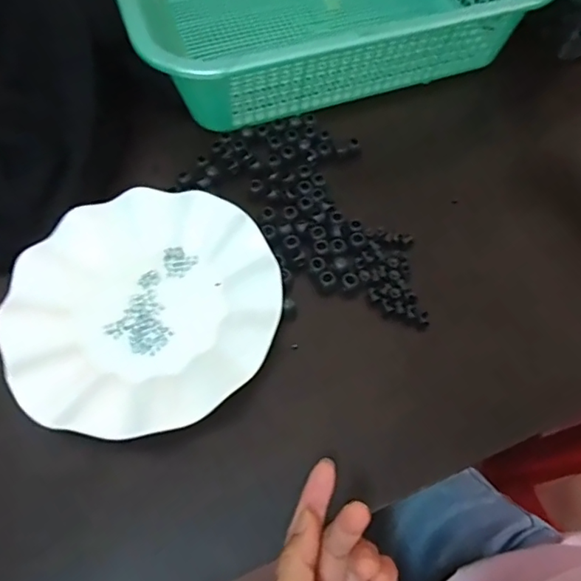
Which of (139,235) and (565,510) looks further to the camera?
(565,510)

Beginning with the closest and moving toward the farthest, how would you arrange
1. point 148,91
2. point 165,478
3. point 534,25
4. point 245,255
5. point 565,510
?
point 165,478 → point 245,255 → point 148,91 → point 534,25 → point 565,510

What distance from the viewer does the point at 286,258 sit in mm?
398

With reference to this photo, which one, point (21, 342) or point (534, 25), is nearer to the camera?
point (21, 342)

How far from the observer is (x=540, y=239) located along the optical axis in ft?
1.565

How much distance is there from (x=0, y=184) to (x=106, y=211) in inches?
2.89

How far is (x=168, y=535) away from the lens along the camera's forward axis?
0.338 m

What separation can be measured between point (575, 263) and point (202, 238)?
34.1 cm

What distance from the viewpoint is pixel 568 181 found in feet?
1.735

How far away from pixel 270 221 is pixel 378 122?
16.3 centimetres

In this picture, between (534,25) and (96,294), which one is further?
(534,25)

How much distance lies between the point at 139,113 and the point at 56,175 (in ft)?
0.293

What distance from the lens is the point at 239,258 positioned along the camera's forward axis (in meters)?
0.396

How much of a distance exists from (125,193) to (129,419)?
17.5 cm

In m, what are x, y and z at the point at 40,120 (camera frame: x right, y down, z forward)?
(-0.192, -0.132, 0.399)

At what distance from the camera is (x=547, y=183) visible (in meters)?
0.537

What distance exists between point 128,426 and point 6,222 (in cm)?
17.7

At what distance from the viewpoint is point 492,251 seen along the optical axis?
1.558 feet

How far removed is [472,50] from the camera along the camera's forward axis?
461 millimetres

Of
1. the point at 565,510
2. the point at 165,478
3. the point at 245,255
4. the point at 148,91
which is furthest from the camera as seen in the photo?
the point at 565,510

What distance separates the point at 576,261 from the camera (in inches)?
18.19

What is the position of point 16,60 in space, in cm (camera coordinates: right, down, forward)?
(-21.1, -17.9, 39.9)

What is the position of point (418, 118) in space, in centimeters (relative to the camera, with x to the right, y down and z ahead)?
(13.0, -17.5, 49.6)
